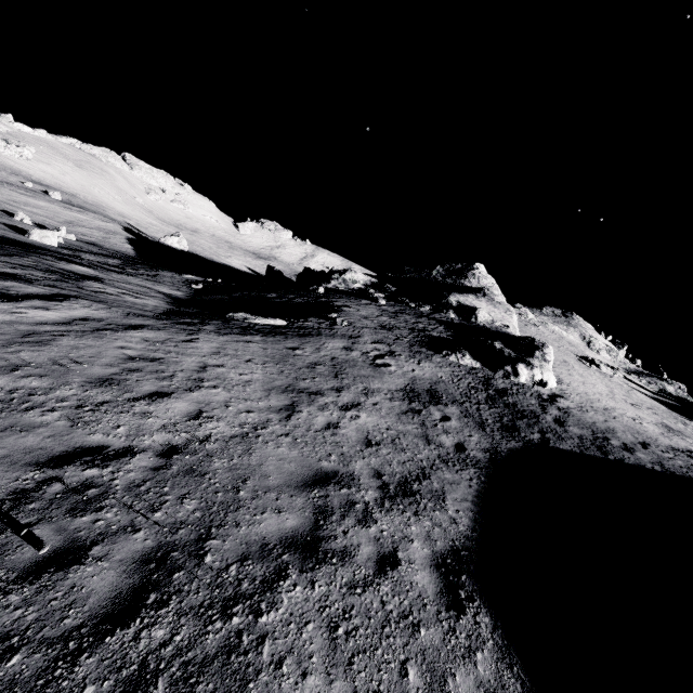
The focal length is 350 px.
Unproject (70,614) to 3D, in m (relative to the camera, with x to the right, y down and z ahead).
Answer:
(-2.76, 2.69, 3.48)

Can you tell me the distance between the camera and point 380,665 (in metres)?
3.80

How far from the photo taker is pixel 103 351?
28.9 feet

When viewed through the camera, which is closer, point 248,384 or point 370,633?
point 370,633

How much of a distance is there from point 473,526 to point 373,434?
3306 mm

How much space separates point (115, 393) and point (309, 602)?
5.71 m

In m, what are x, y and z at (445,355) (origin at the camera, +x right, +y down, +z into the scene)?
(5.79, 0.54, 20.27)

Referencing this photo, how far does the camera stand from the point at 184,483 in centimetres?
559

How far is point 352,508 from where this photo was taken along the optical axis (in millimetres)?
6164

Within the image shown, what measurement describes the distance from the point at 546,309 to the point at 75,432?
6628cm

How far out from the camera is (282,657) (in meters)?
3.57

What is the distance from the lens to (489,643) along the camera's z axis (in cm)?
448

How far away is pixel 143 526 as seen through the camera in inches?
182

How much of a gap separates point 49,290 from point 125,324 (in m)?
3.05

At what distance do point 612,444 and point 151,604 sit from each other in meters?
17.0

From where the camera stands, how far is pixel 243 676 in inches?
132

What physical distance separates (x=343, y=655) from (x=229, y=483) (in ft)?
9.96

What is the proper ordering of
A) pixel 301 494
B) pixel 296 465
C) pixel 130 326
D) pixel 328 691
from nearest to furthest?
pixel 328 691 < pixel 301 494 < pixel 296 465 < pixel 130 326

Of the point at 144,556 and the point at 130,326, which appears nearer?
the point at 144,556

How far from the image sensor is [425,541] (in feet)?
19.4

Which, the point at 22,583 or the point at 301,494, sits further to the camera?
the point at 301,494

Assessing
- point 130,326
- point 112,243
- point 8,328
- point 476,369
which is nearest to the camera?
point 8,328

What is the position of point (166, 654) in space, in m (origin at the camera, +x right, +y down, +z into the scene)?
(-1.75, 2.99, 3.37)
